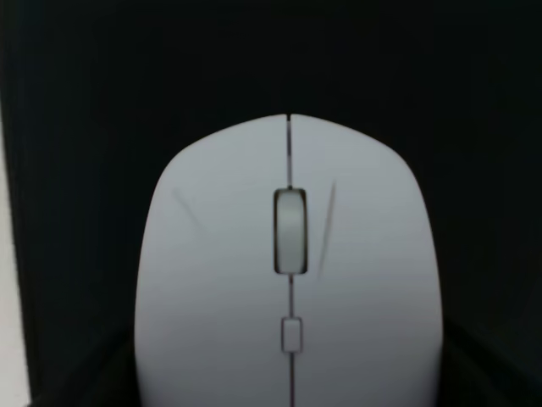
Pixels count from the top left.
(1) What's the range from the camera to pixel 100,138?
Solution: Pixel 100,138 has a depth from the camera of 0.141 m.
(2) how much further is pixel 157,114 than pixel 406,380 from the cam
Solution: The additional distance from the camera to pixel 157,114, beyond pixel 406,380, is 0.044 m.
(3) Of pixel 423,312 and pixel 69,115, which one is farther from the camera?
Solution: Comparing how far pixel 69,115 and pixel 423,312 are from the camera, the farther is pixel 69,115.
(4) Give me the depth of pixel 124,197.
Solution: The camera depth at pixel 124,197 is 0.144 m.
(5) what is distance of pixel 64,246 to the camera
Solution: The camera is separated from pixel 64,246 by 0.145 m.
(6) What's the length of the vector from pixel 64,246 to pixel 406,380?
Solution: In the real scene, pixel 64,246 and pixel 406,380 are separated by 0.099 m, point to point.
